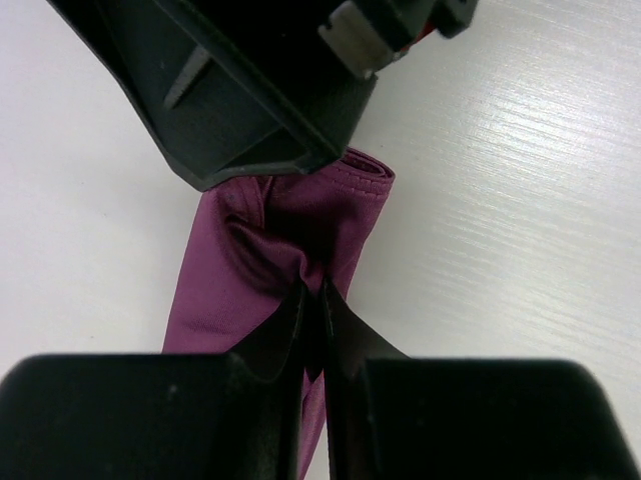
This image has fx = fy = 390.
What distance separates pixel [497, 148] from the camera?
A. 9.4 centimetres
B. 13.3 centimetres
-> B
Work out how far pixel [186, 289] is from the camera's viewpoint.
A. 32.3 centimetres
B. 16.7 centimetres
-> B
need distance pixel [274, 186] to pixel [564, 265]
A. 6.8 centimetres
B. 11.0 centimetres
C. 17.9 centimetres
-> B
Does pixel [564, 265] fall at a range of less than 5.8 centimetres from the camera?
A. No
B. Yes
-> A
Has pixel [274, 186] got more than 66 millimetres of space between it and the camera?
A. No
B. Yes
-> B
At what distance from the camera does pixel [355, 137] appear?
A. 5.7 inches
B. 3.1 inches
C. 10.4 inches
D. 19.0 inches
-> A
